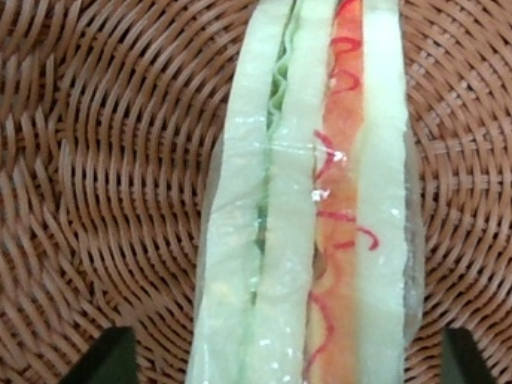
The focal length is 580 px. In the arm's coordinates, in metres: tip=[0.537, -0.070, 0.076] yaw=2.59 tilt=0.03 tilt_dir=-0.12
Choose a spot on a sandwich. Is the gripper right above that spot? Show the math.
Sandwich: pixel (310, 270)
Where the gripper would land: (293, 342)
Gap right in the image ≈ 0.007 m
Gap up in the image ≈ 0.030 m
Image right, in the arm's axes = (cos(yaw), sin(yaw)) = (cos(2.59), sin(2.59)) = (-0.852, 0.524)
Image up, in the arm's axes = (-sin(yaw), cos(yaw)) = (-0.524, -0.852)
Move = gap right × image right + gap up × image up = 0.007 × (-0.852, 0.524) + 0.030 × (-0.524, -0.852) = (-0.022, -0.022) m
New position = tip + move = (0.537, -0.070) + (-0.022, -0.022) = (0.515, -0.092) m
Distance to move = √((-0.022)² + (-0.022)²) = 0.031 m
Lined up (within 0.02 m)? 0.031 ≥ 0.02, so no
